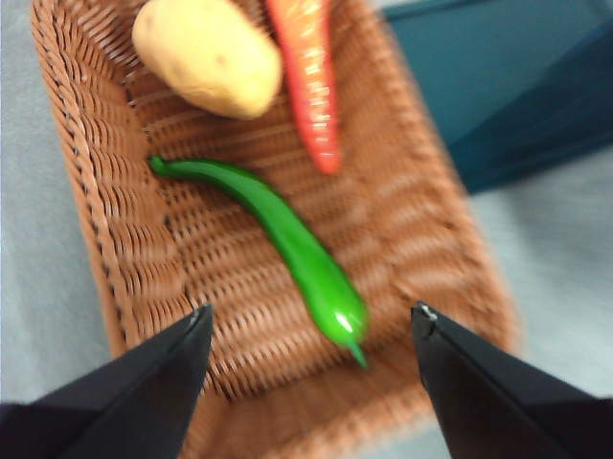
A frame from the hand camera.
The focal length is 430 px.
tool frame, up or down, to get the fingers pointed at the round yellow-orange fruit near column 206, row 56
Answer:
up
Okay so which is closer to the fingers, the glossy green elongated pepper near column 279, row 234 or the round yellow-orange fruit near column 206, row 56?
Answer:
glossy green elongated pepper
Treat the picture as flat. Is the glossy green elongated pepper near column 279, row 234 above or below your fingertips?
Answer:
above
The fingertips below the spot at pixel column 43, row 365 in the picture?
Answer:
no
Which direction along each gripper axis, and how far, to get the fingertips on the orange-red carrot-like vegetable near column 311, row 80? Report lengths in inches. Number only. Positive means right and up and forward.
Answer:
-0.1, 2.5, 7.2
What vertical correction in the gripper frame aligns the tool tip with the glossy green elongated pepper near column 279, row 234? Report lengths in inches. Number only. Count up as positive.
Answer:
-0.8
